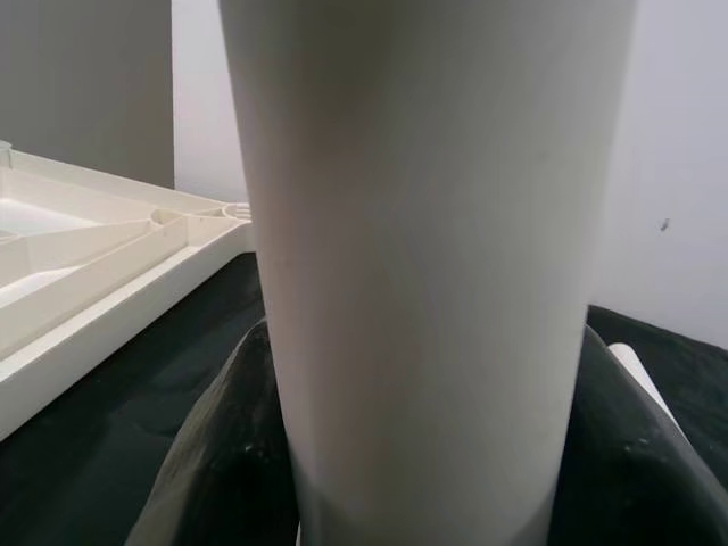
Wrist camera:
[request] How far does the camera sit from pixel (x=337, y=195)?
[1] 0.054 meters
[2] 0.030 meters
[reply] 1
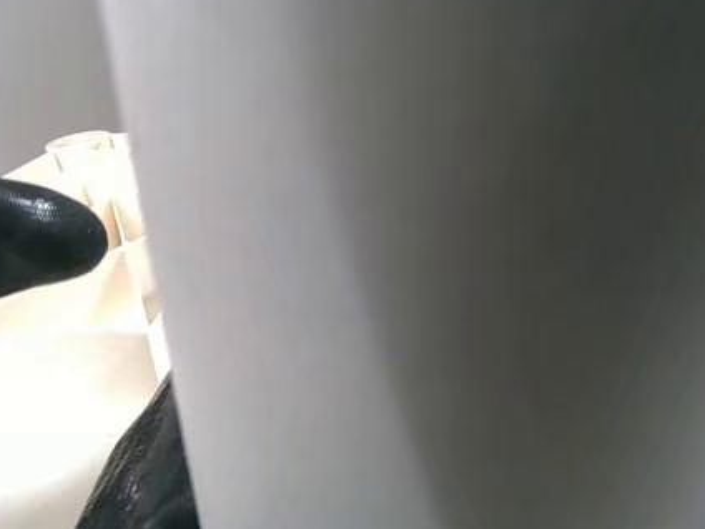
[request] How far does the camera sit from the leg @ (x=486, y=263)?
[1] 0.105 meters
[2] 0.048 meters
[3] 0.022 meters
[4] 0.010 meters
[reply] 2
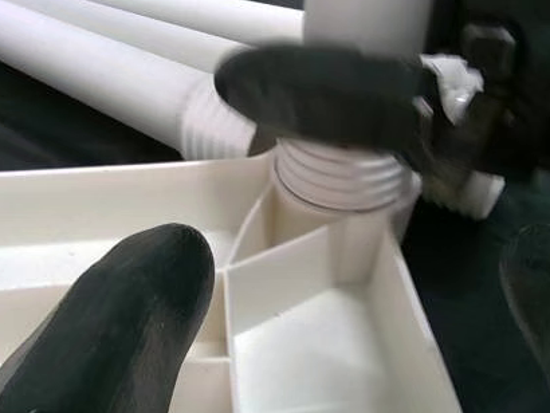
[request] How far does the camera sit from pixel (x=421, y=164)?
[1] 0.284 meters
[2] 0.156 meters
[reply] 2
